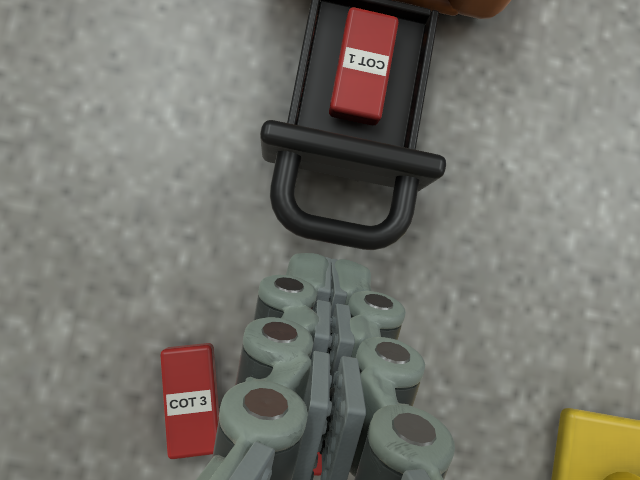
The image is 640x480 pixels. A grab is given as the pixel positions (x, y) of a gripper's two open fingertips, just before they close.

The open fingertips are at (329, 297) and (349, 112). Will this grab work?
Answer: Yes

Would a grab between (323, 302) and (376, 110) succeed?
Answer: Yes

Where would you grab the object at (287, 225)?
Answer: [[321, 279], [349, 128]]

